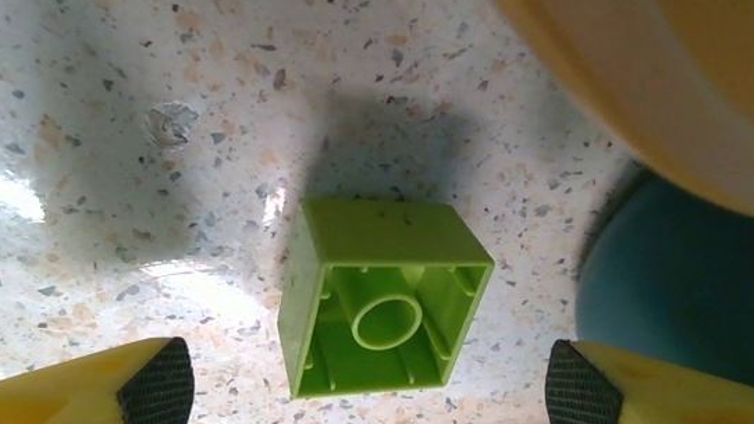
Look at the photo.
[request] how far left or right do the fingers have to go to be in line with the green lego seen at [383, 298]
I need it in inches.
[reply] 0.1 inches to the right
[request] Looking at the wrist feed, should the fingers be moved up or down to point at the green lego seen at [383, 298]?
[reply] up
